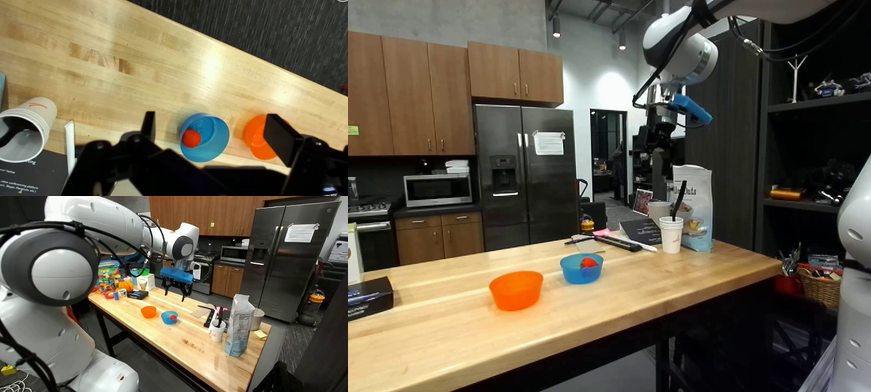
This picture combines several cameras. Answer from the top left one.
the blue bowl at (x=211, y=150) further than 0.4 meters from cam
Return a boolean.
True

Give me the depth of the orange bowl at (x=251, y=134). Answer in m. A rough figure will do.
Around 0.52 meters.

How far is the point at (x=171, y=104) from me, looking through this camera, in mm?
Roughly 456 millimeters.

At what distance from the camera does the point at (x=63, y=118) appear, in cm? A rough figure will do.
I'd estimate 41 centimeters.

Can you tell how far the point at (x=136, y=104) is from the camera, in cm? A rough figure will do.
Close to 44 centimeters.

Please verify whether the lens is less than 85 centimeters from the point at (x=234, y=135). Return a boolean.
True

